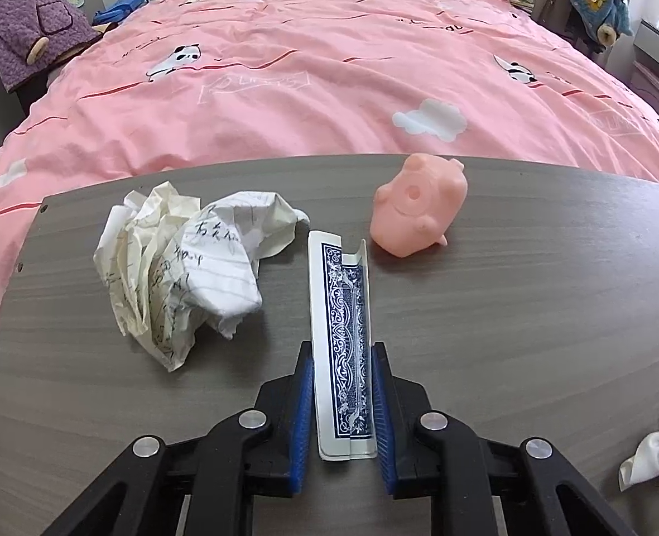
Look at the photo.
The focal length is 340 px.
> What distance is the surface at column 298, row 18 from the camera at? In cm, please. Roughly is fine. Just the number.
55
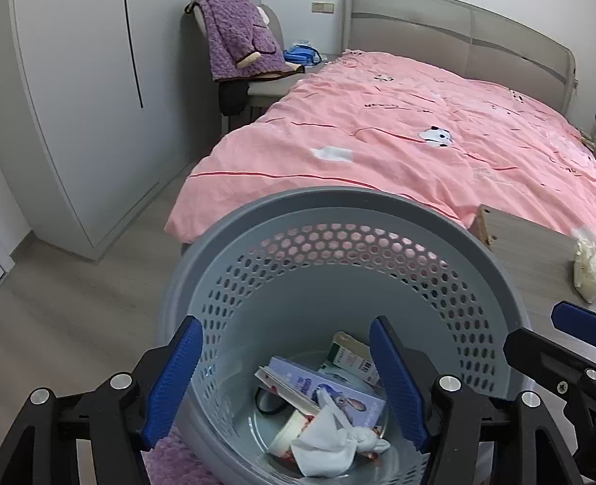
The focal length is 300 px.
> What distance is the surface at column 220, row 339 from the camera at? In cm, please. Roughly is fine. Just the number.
25
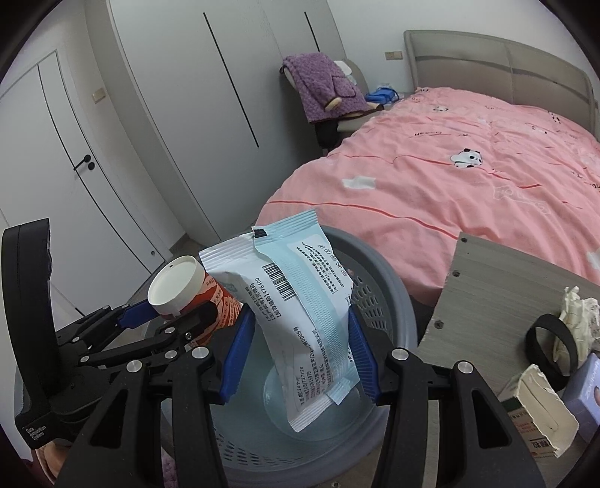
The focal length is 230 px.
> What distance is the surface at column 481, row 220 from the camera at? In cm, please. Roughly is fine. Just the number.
31
